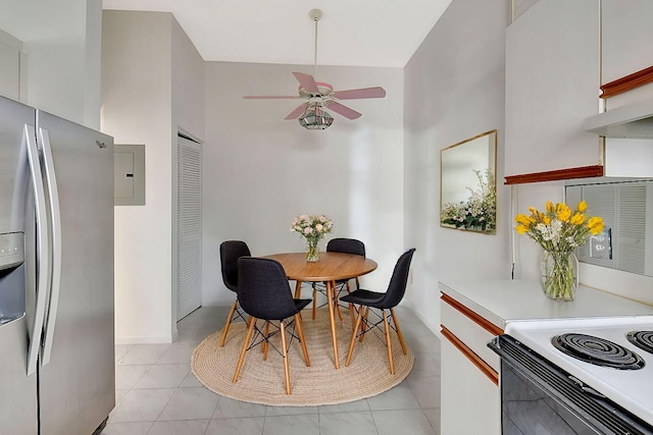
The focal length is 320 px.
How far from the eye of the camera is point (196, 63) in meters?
3.80

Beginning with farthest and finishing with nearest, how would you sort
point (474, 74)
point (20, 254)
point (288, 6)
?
point (288, 6) > point (474, 74) > point (20, 254)

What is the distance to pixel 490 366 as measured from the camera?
1.22 metres

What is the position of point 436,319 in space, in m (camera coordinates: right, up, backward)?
(1.11, -1.03, -3.21)

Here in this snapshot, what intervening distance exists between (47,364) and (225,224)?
2.91 meters

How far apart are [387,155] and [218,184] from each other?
7.48 feet

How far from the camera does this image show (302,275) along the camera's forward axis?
8.00 feet

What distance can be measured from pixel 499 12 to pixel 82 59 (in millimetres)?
2655

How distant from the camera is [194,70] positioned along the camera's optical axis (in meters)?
3.73

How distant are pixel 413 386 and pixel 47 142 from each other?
2.55 m

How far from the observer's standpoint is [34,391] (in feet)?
4.14

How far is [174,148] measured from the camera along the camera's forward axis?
10.3ft

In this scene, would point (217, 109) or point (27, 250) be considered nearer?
point (27, 250)

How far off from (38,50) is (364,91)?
2091mm

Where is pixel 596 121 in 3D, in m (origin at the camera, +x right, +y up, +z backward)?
(0.89, 0.32, -1.05)

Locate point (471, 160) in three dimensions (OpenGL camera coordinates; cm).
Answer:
(118, 46, -258)

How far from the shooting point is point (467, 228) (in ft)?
8.63

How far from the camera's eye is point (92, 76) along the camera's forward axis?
6.23 ft

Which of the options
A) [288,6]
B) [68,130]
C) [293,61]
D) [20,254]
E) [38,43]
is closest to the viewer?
[20,254]

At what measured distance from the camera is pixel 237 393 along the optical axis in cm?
222

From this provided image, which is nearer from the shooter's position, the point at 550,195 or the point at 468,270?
the point at 550,195

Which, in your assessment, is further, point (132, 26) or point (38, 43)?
point (132, 26)

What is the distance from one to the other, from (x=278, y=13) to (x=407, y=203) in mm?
2624
